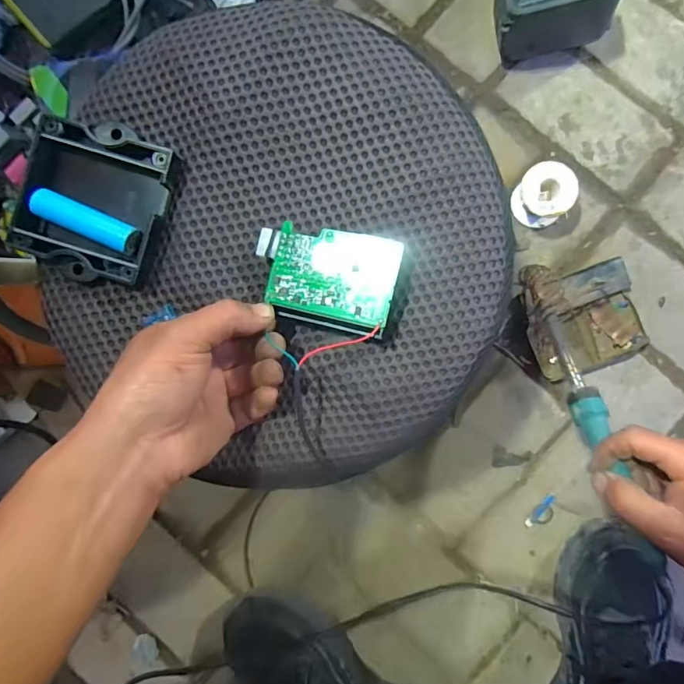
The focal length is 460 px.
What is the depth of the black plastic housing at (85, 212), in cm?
29.6
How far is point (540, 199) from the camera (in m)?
0.448
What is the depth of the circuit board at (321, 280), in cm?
27.9
